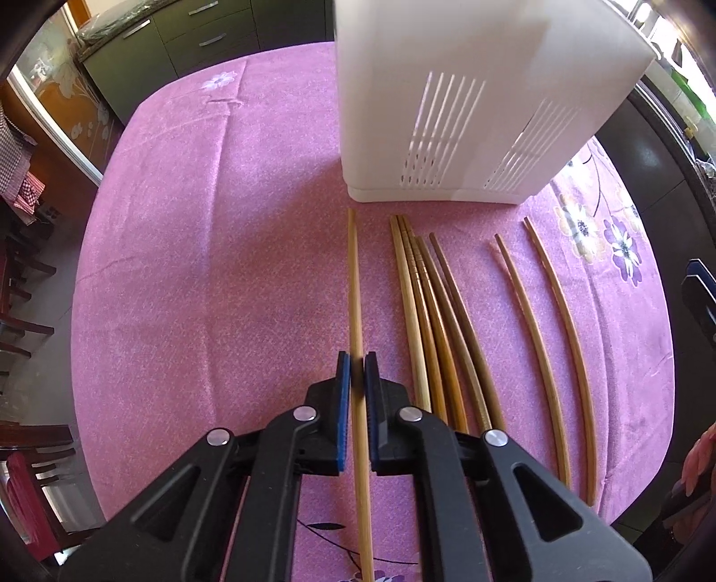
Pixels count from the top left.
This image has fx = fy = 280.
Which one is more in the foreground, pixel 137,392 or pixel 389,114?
Pixel 389,114 is closer.
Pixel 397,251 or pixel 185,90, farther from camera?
That's pixel 185,90.
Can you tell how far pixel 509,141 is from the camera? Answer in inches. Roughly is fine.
Looks like 4 inches.
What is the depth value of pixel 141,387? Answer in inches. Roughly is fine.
About 5 inches.
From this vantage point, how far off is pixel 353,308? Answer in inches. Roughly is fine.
About 5 inches.
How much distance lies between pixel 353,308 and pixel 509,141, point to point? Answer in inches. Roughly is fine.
Best guess: 5 inches.
